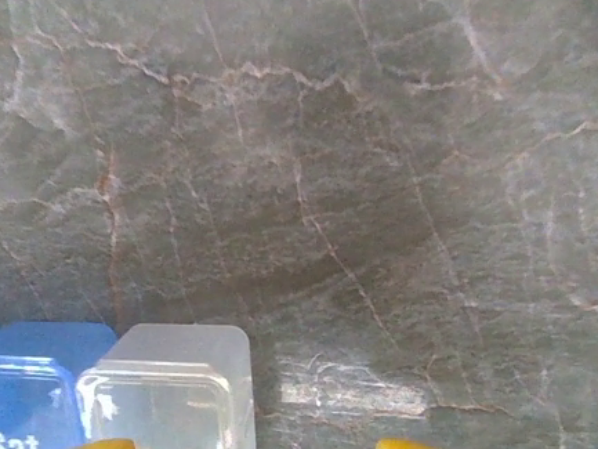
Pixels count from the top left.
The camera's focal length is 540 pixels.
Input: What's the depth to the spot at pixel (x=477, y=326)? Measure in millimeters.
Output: roughly 105 millimeters
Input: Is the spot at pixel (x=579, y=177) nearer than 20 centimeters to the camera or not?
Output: yes
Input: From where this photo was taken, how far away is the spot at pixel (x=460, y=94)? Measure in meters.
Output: roughly 0.095 meters
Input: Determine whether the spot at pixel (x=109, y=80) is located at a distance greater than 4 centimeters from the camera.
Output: yes
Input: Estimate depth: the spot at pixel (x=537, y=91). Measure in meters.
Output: roughly 0.093 meters
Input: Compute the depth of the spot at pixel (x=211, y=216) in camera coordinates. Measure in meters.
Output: roughly 0.105 meters
